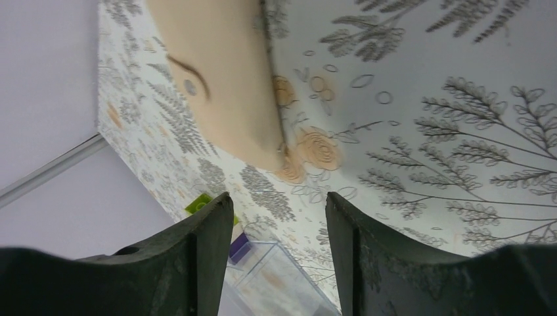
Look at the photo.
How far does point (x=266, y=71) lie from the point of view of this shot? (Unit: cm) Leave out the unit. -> 13.9
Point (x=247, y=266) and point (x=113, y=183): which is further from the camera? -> point (x=113, y=183)
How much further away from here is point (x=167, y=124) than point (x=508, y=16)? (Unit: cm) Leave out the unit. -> 23.0
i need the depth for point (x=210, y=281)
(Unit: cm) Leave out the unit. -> 9.9
